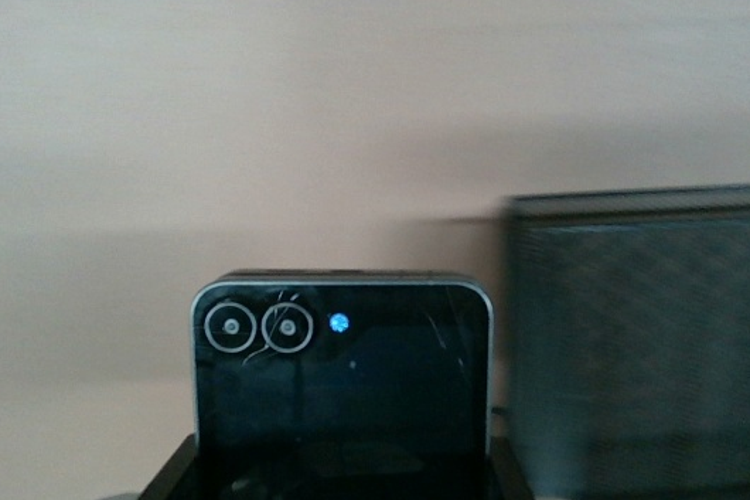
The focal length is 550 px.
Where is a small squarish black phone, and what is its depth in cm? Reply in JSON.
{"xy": [343, 383], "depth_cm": 13.2}
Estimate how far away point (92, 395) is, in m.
0.334
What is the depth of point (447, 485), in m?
0.136
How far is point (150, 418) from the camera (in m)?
0.340
